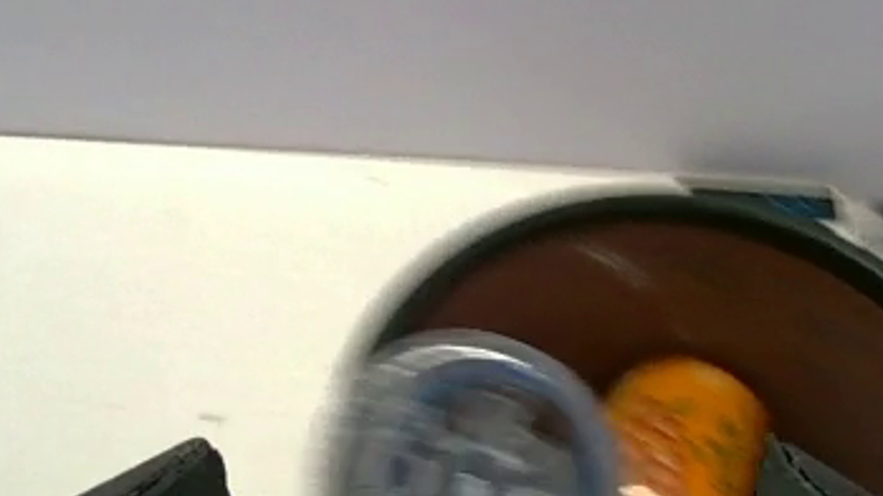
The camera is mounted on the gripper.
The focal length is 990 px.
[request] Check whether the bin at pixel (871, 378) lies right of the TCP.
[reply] yes
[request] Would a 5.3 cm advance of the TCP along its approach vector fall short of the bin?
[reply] yes
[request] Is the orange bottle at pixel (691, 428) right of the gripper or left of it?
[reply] right
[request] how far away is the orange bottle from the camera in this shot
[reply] 34.6 cm
